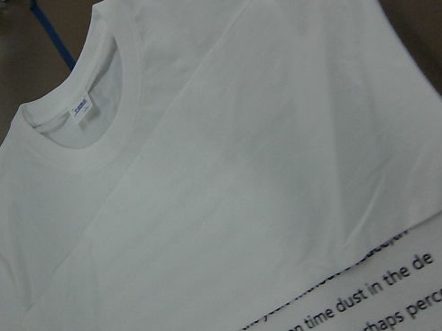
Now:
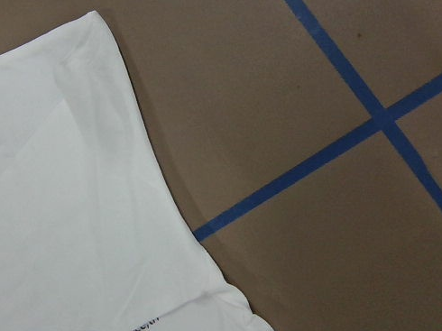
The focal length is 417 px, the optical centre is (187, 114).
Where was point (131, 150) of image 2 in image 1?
[360, 28]
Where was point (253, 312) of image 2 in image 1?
out of view
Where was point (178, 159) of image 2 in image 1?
[429, 28]
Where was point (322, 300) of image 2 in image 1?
out of view
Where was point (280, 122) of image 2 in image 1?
out of view
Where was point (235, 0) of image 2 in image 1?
out of view
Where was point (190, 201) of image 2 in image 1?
out of view
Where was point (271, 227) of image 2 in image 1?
out of view
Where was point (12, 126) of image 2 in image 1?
[191, 34]
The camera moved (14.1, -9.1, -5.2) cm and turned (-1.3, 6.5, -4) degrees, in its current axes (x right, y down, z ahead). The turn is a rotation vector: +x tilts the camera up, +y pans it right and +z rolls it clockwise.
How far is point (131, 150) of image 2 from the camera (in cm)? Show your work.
In image 1: (360, 28)
Lens distortion: small
Corrected for the turn = (360, 28) rotated by (1.3, -6.5, 4) degrees = (313, 32)
Disparity in x = 313 - 131 = 182 px
Pixels from centre = 313 - 187 = 126 px
Depth = (focal length · move right - pixels from centre · move ahead) / disparity = (417 · 14.1 - 126 · (-5.2)) / 182 = (5879.7 - (-655.2)) / 182 = 6534.9 / 182 = 35.9 cm
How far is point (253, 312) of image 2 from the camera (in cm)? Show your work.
In image 1: out of view, so can't triangulate
Depth ≈ 32.3 cm
